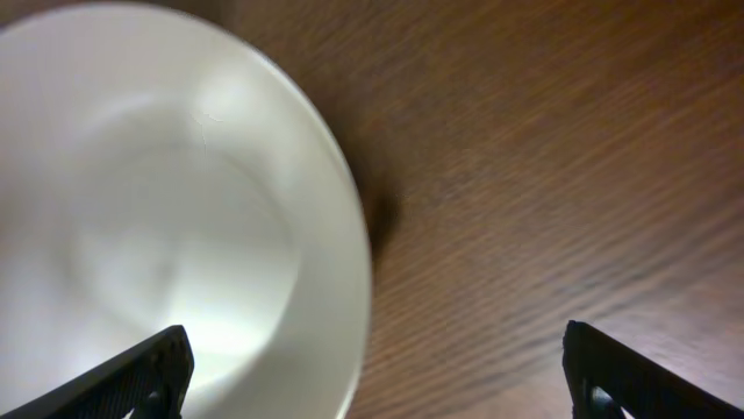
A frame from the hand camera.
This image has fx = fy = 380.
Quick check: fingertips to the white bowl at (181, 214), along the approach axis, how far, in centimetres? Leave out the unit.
9.6

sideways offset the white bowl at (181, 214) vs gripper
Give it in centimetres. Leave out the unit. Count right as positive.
-9.3

